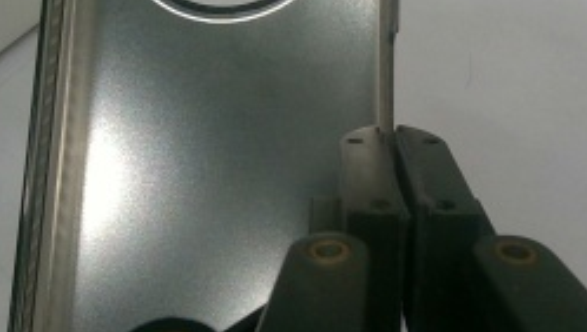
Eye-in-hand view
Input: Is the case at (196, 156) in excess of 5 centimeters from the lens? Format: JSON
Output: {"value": true}
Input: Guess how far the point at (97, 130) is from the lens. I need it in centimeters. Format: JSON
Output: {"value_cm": 10.4}
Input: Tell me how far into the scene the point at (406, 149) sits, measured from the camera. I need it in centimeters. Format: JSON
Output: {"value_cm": 9.1}
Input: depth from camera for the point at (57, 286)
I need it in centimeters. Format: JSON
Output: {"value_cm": 10.1}
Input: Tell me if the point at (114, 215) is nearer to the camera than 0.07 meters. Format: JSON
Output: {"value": false}
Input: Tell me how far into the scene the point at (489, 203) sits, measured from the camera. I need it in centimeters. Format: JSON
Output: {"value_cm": 20.6}
